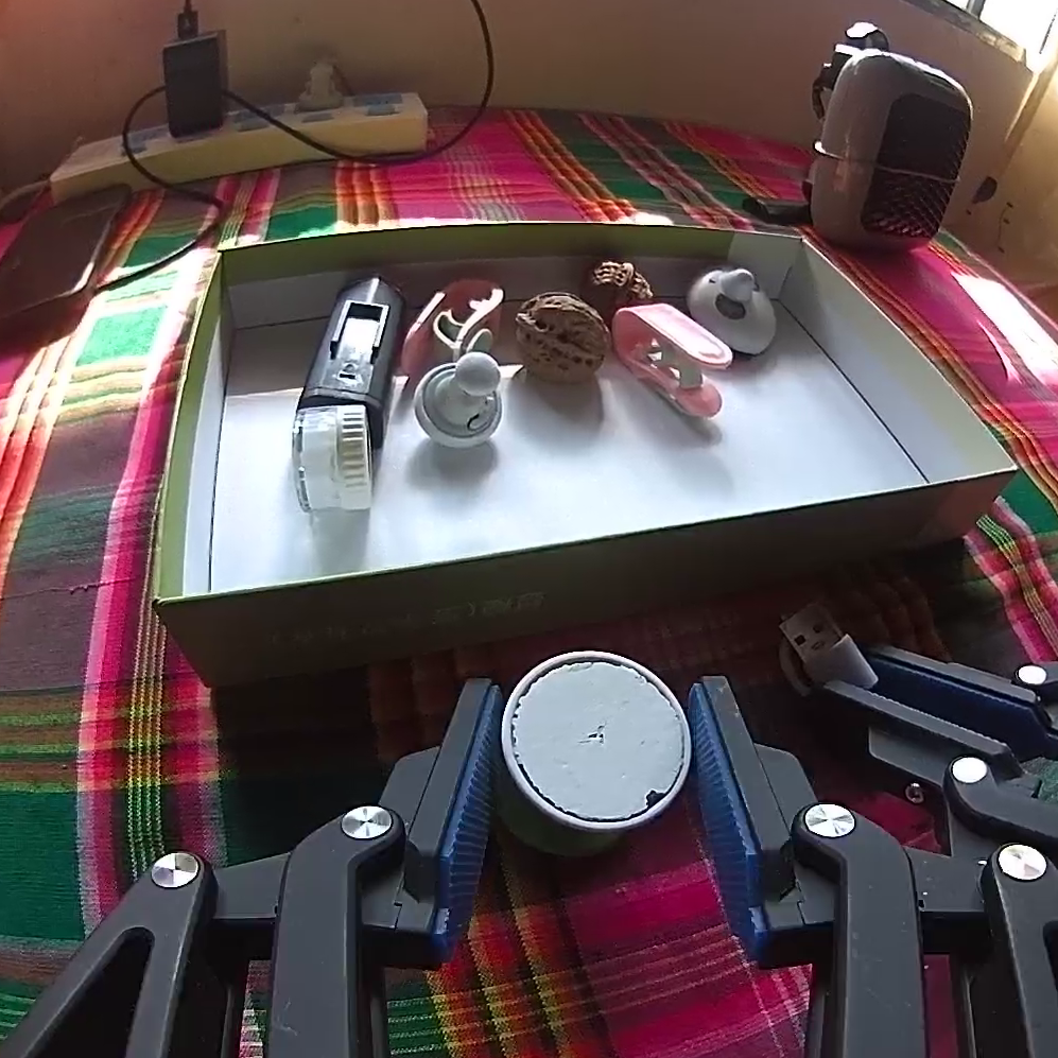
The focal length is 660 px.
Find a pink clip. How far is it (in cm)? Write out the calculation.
Position in the image: (660, 343)
Endpoints: (650, 385), (695, 322)
Size in the image = √((695 - 650)² + (385 - 322)²) = 77 px
Real size ≈ 2.7 cm
Distance = focal length · real size / size in the image = 660 · 2.7 / 77 = 23.1 cm
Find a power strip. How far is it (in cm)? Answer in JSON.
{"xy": [389, 122], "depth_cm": 33.6}
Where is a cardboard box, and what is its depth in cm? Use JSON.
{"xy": [602, 505], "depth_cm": 18.7}
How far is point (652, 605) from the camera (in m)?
0.163
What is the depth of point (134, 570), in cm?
14.6
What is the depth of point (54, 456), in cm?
16.3
